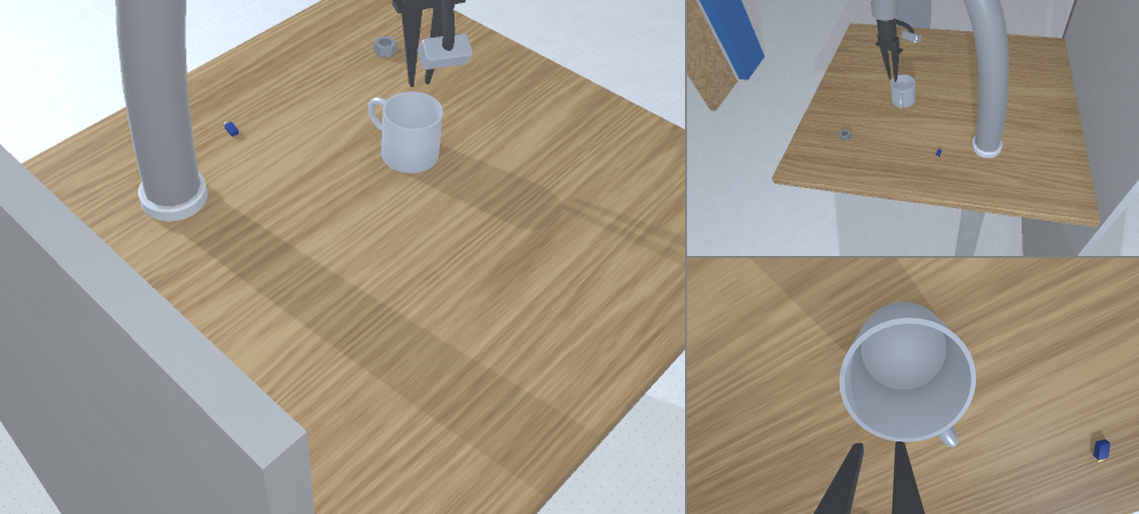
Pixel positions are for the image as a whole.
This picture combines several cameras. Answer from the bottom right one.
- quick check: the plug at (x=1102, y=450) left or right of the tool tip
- right
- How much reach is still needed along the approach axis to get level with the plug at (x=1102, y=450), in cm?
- 9.9 centimetres
